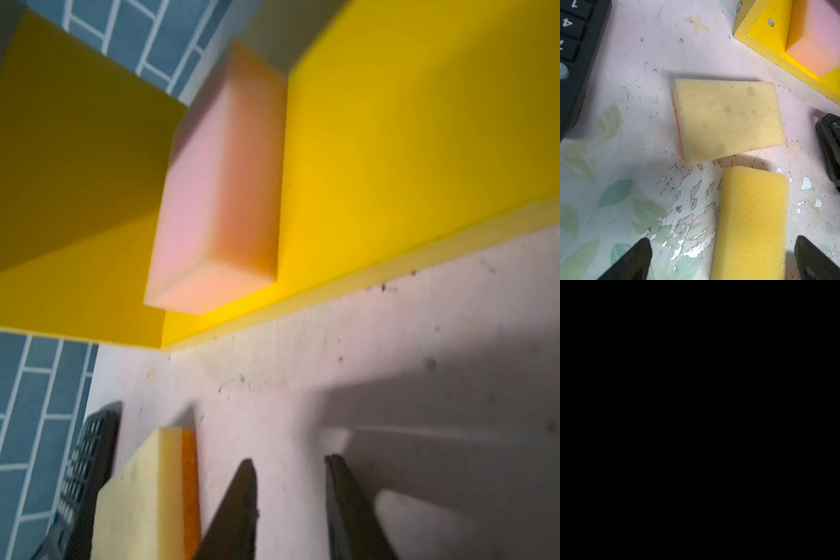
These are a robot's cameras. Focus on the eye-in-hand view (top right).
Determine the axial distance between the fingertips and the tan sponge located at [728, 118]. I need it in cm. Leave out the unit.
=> 8.8
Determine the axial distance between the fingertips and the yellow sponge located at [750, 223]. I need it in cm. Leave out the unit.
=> 4.2
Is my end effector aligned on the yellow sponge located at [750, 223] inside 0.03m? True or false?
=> False
